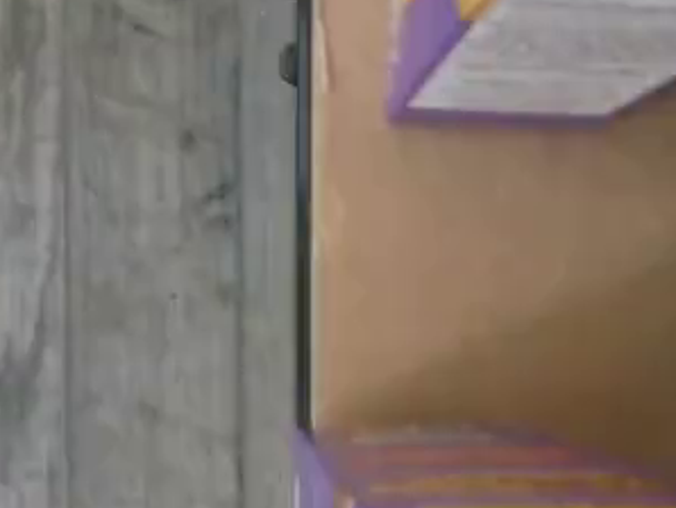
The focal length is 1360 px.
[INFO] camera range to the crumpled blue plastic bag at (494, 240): not in the image
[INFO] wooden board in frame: Y
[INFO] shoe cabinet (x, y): shoe cabinet not found
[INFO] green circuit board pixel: no green circuit board in view
